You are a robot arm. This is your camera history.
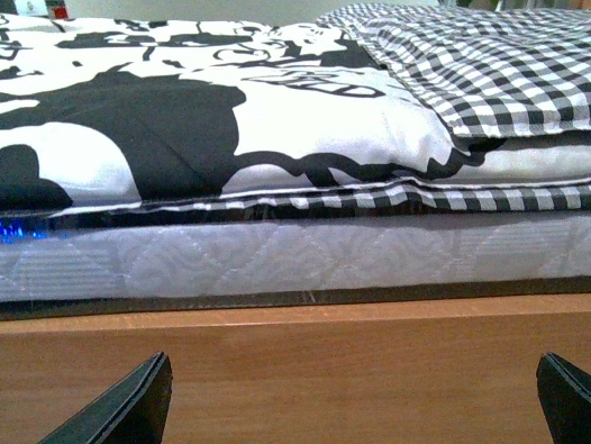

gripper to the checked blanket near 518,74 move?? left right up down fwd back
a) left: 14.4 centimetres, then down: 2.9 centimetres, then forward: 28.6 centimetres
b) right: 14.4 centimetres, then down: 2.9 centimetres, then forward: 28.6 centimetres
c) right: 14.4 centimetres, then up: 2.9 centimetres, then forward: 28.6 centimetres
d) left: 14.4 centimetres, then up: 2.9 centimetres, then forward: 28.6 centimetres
c
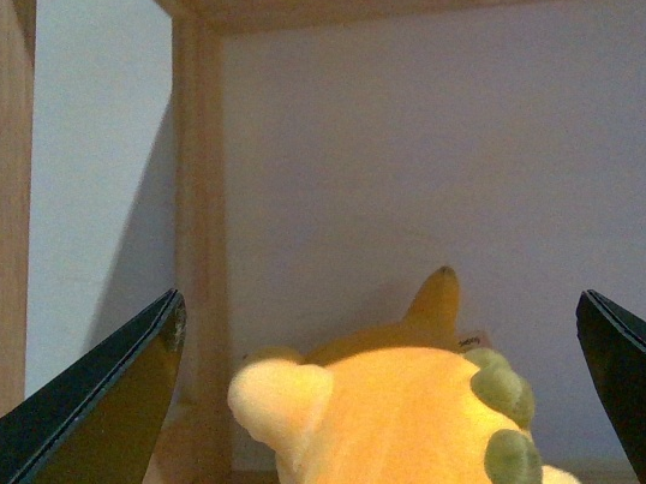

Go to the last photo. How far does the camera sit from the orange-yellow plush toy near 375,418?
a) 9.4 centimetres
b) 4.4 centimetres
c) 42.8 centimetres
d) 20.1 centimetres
d
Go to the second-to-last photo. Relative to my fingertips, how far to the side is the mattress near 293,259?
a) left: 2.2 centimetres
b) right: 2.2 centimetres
a
